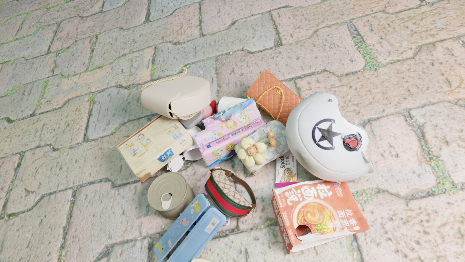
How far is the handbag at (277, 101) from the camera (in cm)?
110.0
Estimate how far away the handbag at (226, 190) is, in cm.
96.1
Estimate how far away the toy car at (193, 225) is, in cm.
96.2
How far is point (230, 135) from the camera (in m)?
1.02
